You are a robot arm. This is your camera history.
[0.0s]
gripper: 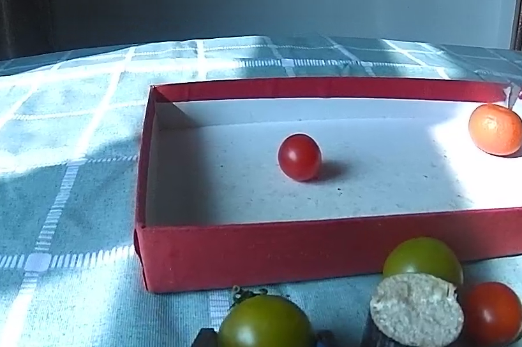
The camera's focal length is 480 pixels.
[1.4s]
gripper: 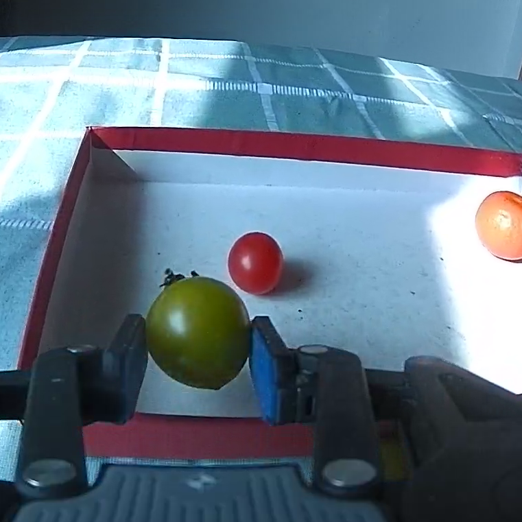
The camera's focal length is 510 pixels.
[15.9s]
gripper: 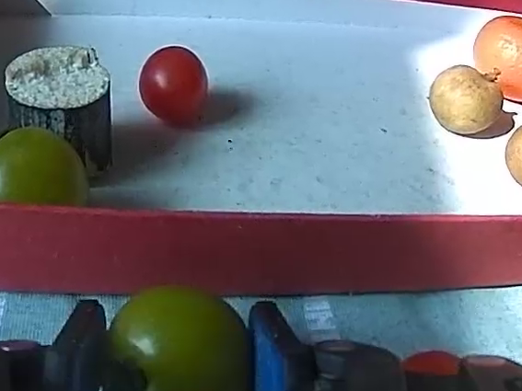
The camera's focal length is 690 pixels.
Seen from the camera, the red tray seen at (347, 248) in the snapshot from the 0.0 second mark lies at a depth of 20.1 centimeters.
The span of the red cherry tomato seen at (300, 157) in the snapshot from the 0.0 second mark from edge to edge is 2.7 centimeters.
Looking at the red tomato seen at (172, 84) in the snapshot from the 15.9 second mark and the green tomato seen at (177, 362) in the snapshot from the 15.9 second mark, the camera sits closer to the green tomato.
